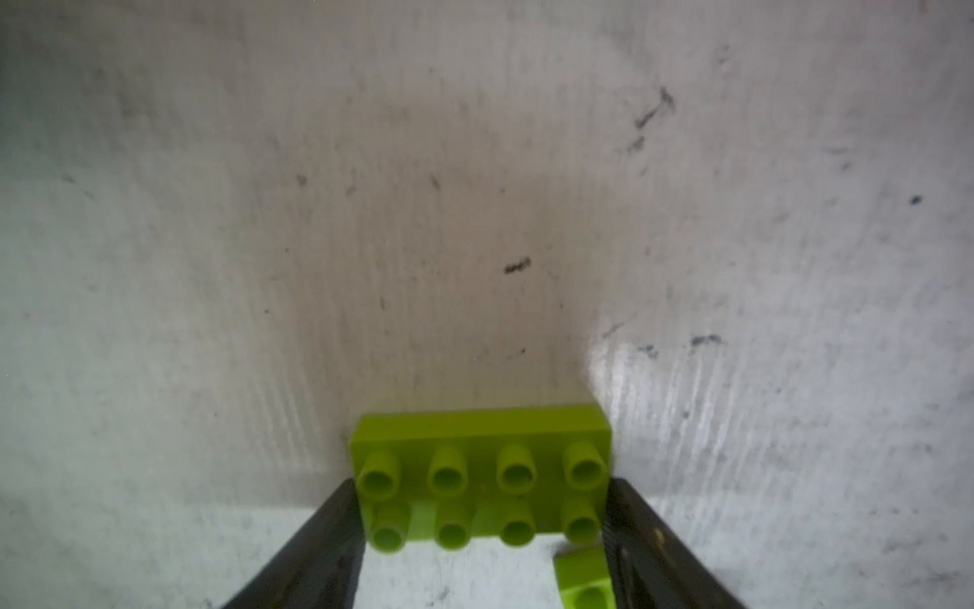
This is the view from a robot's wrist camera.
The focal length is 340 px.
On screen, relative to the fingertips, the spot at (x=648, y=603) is lower.
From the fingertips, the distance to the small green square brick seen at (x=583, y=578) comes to 4 centimeters.
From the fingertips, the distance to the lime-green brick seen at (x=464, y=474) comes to 2 centimeters.
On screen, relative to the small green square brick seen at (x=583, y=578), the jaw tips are higher.
